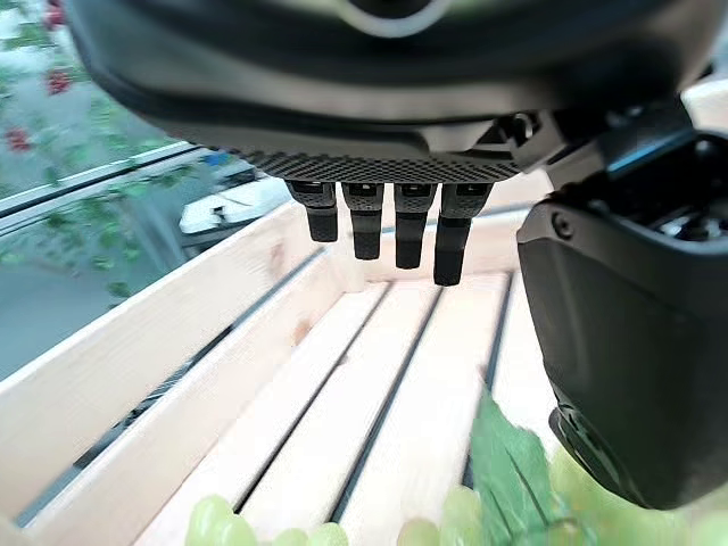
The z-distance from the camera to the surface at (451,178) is 8.5cm.
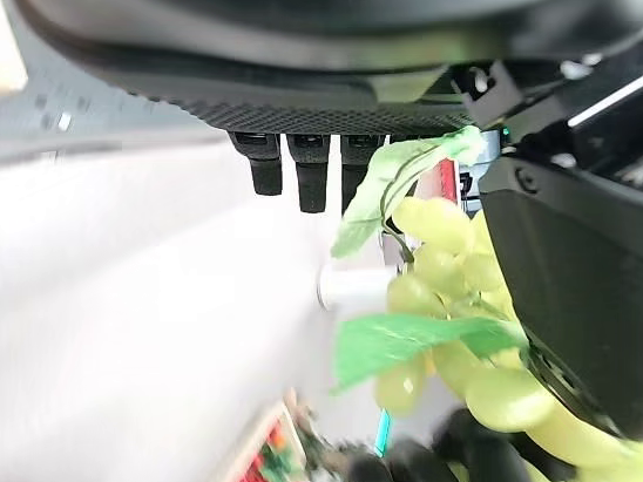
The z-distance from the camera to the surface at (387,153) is 11.4cm.
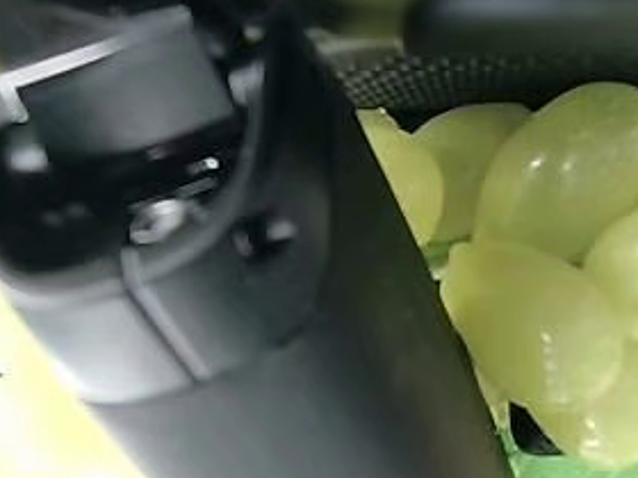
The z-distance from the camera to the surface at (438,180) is 10.1cm.
